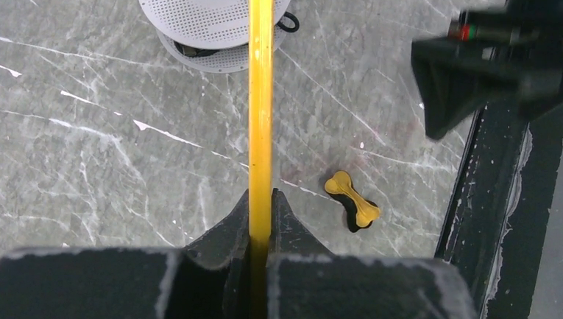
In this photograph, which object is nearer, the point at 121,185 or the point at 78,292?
the point at 78,292

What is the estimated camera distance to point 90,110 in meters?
0.428

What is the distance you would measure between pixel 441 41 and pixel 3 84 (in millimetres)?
538

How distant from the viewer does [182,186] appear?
411 mm

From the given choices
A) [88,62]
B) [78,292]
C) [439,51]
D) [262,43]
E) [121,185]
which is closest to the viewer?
[78,292]

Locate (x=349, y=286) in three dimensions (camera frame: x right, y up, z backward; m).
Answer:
(0.007, -0.013, -0.032)

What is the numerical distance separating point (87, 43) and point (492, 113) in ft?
1.916

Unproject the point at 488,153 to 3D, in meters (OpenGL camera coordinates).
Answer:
(0.284, 0.008, -0.432)

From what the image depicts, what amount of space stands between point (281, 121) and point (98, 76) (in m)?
0.263

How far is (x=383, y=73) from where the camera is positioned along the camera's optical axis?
454mm

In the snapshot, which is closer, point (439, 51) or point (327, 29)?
point (439, 51)

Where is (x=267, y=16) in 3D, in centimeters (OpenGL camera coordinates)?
(-0.3, 3.6, -8.0)

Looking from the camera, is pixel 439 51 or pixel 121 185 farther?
pixel 121 185

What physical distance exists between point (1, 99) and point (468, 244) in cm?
65.2

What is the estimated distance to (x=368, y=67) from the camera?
1.494 feet

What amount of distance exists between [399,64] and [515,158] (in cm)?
20.4

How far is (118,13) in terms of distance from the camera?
0.460 meters

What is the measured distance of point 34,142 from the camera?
16.39 inches

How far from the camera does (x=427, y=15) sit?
1.566 ft

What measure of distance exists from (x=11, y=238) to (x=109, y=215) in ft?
0.397

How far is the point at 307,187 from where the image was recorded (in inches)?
16.38

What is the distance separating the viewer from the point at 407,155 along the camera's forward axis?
0.430 m

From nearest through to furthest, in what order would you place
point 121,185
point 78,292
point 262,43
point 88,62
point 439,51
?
point 78,292, point 262,43, point 439,51, point 121,185, point 88,62
